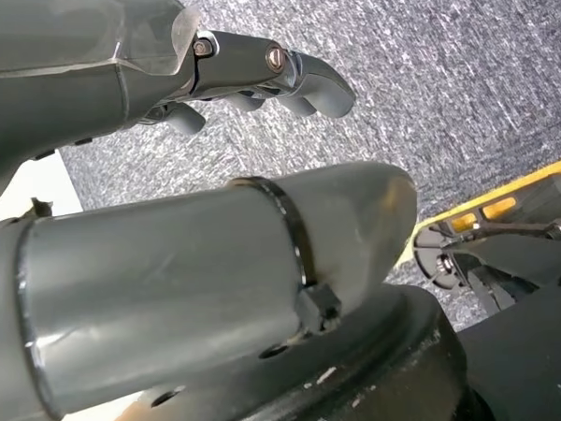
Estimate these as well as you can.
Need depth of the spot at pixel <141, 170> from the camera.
105.7 centimetres
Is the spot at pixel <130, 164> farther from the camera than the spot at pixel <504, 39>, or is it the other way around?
The spot at pixel <130, 164>
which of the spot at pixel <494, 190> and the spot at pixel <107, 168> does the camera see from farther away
The spot at pixel <107, 168>
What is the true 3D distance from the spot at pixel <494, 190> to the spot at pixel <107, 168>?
97.6 centimetres
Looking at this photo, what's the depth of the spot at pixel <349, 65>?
70.2 centimetres
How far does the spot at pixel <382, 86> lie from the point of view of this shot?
67.7 centimetres
